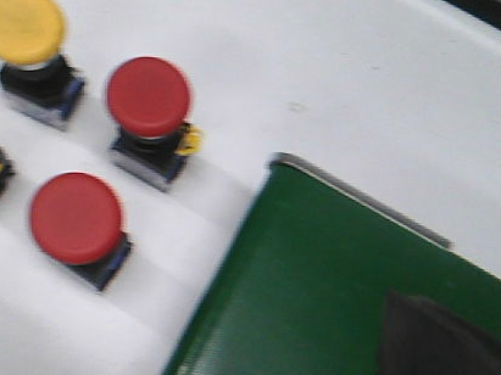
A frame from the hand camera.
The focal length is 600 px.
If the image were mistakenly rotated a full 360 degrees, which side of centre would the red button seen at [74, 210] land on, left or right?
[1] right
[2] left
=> [2]
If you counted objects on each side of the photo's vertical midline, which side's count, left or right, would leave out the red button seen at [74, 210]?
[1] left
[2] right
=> [2]
